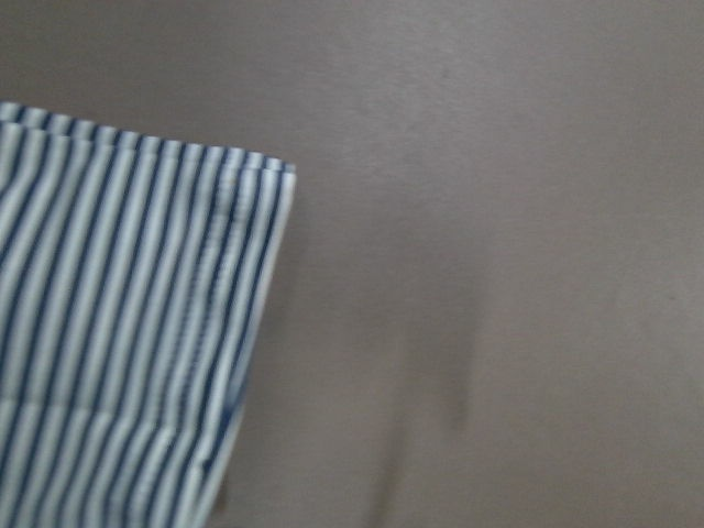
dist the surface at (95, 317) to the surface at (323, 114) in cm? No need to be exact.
10

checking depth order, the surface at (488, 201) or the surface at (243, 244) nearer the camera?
surface at (243, 244)

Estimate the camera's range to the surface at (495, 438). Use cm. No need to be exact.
19

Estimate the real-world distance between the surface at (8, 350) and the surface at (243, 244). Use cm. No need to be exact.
7

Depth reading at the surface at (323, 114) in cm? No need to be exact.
17

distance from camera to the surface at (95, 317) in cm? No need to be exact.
14

